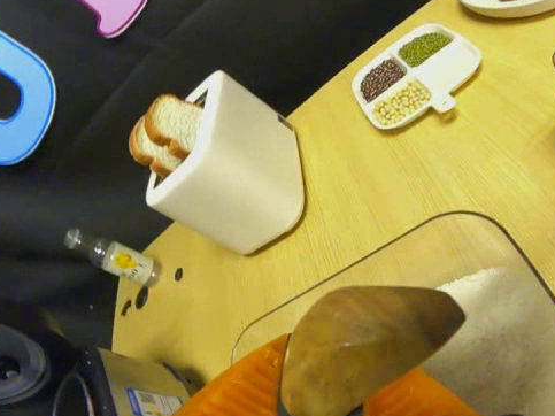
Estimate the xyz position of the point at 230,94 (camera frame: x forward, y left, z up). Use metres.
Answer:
(0.447, 0.062, 0.161)

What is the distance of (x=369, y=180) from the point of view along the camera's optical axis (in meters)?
0.398

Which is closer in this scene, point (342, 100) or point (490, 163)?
point (490, 163)

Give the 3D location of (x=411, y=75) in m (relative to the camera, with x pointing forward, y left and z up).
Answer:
(0.402, -0.162, 0.182)

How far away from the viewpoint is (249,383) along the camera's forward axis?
106 millimetres

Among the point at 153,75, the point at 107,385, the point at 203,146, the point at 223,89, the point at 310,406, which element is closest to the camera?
the point at 310,406

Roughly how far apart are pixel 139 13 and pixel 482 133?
55.6 cm

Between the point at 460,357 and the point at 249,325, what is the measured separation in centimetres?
25.7

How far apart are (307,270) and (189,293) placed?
0.832 ft

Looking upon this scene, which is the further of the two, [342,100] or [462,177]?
[342,100]

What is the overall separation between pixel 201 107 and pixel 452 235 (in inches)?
14.11

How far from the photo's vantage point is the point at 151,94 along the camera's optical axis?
23.96 inches

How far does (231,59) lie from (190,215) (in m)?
0.349

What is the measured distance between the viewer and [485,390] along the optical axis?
0.629 feet

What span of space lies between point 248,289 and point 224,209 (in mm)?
126

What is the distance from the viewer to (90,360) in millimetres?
309

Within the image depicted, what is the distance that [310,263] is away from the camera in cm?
40.2

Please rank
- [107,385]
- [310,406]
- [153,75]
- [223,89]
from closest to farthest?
[310,406]
[107,385]
[223,89]
[153,75]

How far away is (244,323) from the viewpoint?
43.1 centimetres

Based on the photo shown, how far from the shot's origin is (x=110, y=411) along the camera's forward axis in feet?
0.797

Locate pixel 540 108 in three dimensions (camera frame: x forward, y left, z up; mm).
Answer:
(267, -242, 100)

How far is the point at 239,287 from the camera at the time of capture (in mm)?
476

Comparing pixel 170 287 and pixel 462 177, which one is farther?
pixel 170 287
